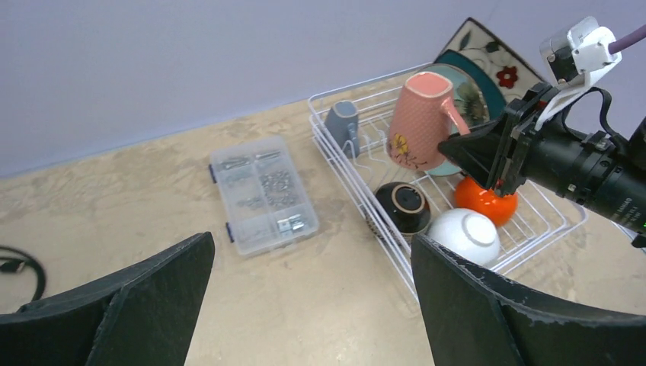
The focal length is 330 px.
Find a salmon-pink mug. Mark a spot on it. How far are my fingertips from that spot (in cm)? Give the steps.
Where the fingertips would meet: pixel (310, 238), depth ≈ 14.8 cm
Salmon-pink mug: pixel (424, 114), depth ≈ 37.4 cm
Ahead = object depth - fingertip depth = 37.4 - 14.8 = 22.6 cm
Right of the fingertips ≈ 11.8 cm
Down from the fingertips ≈ -10.4 cm
Distance = √(ahead² + right² + down²) = √(22.6² + 11.8² + (-10.4)²) = 27.5 cm
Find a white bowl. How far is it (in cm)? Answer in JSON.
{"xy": [463, 230], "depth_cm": 50.3}
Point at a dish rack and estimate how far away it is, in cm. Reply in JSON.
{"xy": [542, 224], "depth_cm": 63.2}
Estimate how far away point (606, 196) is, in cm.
26.1
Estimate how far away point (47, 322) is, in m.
0.060
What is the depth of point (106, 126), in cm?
58.1
